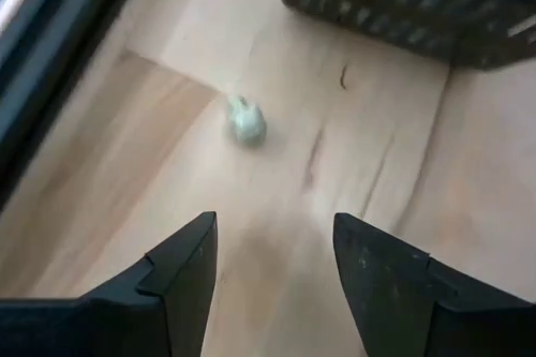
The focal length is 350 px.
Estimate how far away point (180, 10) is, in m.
0.136
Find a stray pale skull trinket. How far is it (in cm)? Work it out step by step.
Location: (247, 120)
Opposite edges: (246, 101), (246, 147)
Size in the image = 147 - 101 = 46 px
True size ~ 1.7 cm
Distance = focal length * true size / size in the image = 350 * 1.7 / 46 = 12.9 cm
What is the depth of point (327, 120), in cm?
13.1
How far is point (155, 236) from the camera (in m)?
0.119
